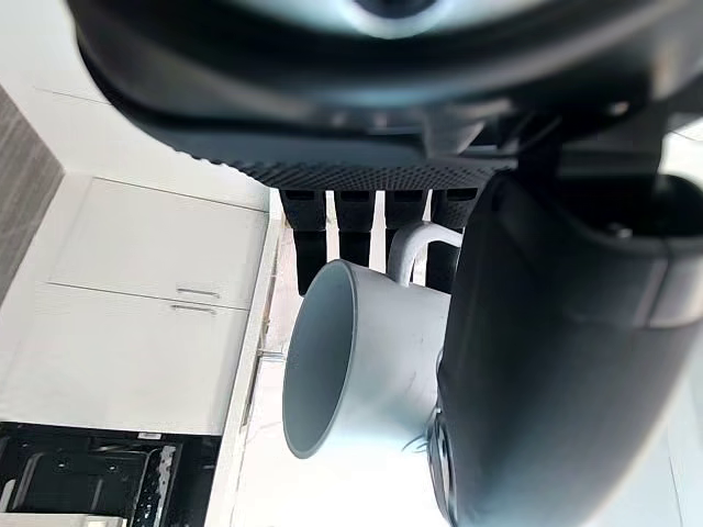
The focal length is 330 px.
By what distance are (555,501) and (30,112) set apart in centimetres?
152.8

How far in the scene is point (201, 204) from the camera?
1.317 meters

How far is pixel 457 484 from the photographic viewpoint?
2.89 inches

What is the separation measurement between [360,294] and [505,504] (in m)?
0.067

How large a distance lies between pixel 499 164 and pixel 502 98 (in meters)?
0.017

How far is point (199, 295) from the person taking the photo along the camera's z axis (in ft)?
3.929

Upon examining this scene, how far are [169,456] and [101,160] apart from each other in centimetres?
104.7

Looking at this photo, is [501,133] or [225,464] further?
[225,464]

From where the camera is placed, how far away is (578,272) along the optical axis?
4.5 cm

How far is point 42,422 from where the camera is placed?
3.138ft

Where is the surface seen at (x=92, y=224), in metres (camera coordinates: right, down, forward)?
(-0.987, -0.186, 1.180)

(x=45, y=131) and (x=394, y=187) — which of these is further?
(x=45, y=131)

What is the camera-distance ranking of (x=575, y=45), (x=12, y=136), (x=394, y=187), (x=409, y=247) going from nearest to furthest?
(x=575, y=45), (x=394, y=187), (x=409, y=247), (x=12, y=136)

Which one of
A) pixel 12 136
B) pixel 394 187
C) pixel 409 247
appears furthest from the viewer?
pixel 12 136

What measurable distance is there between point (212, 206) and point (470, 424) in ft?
4.754

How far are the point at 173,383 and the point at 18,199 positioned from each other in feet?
2.539

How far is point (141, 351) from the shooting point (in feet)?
3.585

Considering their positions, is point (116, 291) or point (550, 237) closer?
point (550, 237)

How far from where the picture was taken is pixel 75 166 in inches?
48.44

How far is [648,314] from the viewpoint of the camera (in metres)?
0.044

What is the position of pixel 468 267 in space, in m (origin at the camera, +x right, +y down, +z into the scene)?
(0.018, -0.002, 0.061)

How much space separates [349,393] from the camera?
0.315 feet

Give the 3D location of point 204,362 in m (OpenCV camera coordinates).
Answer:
(-0.563, 0.295, 1.134)
